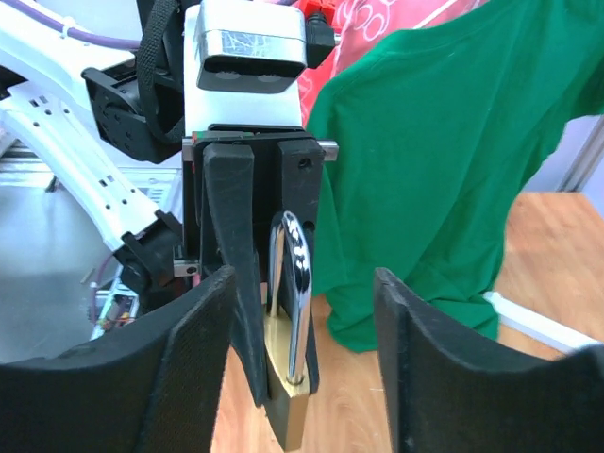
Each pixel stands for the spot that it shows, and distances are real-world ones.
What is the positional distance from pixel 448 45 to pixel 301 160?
225 mm

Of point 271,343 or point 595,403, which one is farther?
point 271,343

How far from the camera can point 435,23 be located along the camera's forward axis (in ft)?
1.301

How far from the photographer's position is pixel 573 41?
39.2 centimetres

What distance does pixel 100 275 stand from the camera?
0.610 m

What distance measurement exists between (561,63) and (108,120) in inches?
17.08

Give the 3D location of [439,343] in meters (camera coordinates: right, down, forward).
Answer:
(0.026, 0.023, 0.077)

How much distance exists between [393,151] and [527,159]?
9.32 inches

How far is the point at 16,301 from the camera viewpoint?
1.902 feet

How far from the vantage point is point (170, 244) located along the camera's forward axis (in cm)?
48.6

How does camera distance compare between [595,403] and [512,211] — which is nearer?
[595,403]

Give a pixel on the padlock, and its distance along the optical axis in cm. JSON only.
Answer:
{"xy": [289, 377], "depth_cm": 17.3}

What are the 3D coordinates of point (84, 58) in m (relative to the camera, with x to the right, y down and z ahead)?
(-0.170, -0.132, 0.323)

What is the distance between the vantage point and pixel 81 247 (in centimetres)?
65.5

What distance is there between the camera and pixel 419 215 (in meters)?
0.470

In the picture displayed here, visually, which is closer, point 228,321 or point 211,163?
point 228,321

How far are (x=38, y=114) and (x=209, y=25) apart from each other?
1.214 ft

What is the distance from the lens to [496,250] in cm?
59.7
